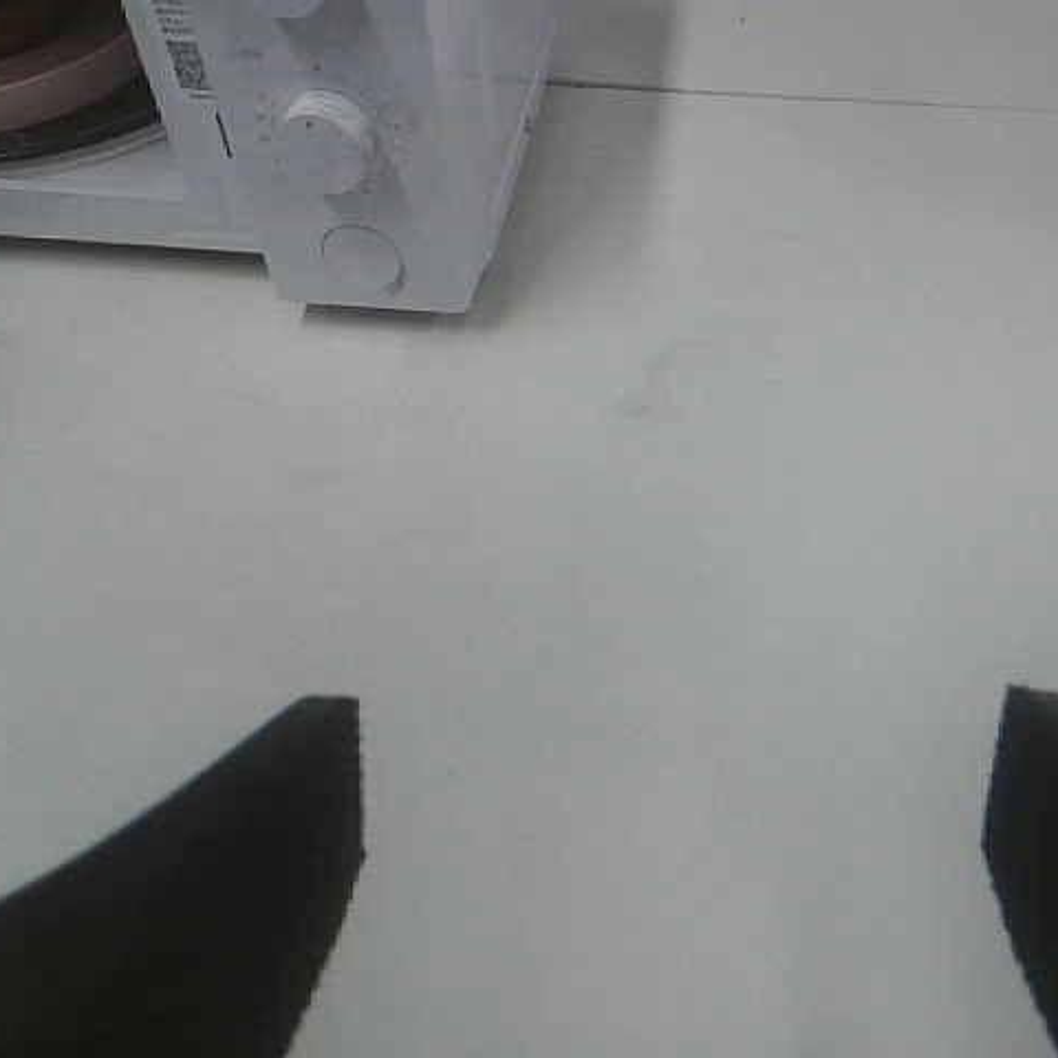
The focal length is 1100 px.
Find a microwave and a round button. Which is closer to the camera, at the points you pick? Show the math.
Microwave: at (340, 142), depth ≈ 43.9 cm
Round button: at (360, 254), depth ≈ 49.9 cm
Comparison: 43.9 < 49.9
Closer: microwave
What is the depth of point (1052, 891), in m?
0.105
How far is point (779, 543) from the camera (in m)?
0.452
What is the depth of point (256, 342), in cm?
52.9
